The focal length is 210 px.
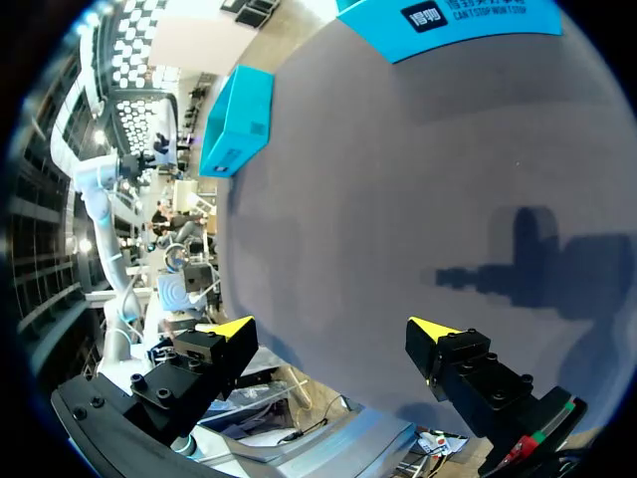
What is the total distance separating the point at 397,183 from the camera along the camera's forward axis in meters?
0.282

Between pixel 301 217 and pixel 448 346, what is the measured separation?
402mm

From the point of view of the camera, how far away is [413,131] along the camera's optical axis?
0.832 feet

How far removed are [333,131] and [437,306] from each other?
0.348 m

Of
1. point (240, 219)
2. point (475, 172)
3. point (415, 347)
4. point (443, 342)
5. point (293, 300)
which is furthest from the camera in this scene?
point (240, 219)

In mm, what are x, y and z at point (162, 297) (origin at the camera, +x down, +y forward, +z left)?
(809, 2367, 2616)

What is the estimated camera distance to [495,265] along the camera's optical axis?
0.631ft

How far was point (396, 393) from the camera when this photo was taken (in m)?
0.286

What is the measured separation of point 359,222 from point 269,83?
0.595 meters

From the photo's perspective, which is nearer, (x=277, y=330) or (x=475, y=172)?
(x=475, y=172)

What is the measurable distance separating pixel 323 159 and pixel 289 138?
15.6 cm

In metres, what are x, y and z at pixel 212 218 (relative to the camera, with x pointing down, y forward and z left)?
(-0.300, 2.111, 1.377)

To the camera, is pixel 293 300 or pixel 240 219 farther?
pixel 240 219

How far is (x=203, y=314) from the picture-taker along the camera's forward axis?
401.2cm

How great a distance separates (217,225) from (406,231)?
0.950 meters

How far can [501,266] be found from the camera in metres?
0.187

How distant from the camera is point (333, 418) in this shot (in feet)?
5.156

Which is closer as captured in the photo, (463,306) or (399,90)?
(463,306)

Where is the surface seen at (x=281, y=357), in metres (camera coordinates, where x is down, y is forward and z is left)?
(0.337, 0.552, 0.154)

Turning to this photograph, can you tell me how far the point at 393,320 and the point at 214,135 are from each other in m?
0.930

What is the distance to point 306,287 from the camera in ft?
1.446

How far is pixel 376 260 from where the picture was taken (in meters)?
0.314

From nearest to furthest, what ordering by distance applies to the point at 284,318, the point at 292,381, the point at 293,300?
1. the point at 293,300
2. the point at 284,318
3. the point at 292,381
